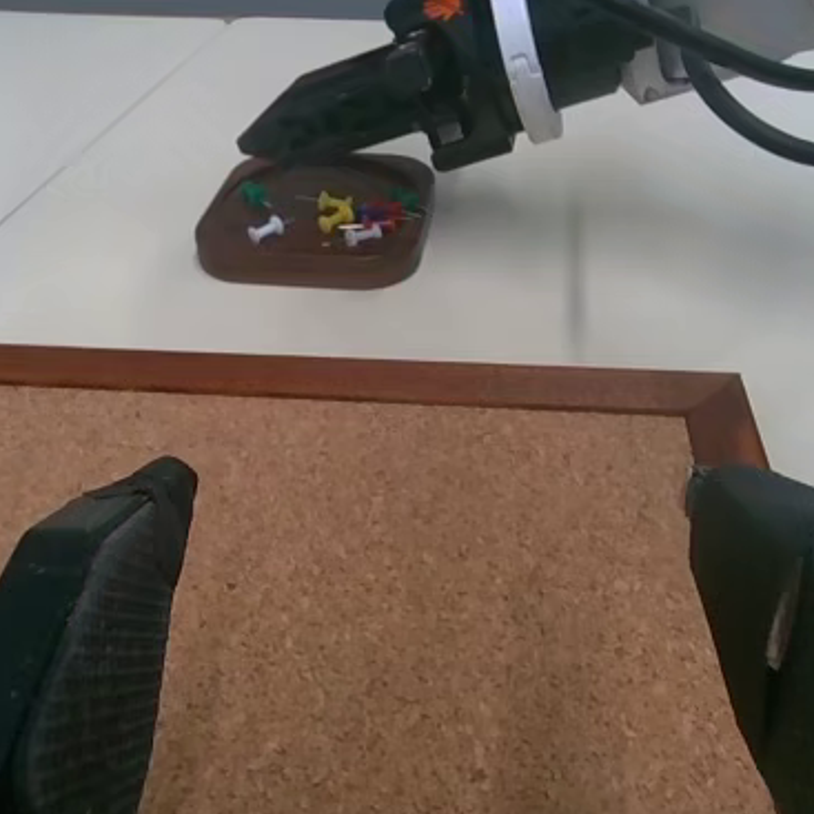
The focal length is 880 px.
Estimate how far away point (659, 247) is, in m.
0.33
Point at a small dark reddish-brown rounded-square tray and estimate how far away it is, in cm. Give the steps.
Location: (324, 249)
Endpoints: (203, 215), (429, 225)
Apparent span = √((429 − 203)² + (225 − 215)²) = 226 px
Physical span ≈ 8.9 cm
Distance = focal length × physical span / apparent span = 880 × 8.9 / 226 = 34.7 cm
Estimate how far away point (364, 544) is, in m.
0.21
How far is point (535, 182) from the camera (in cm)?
37.4
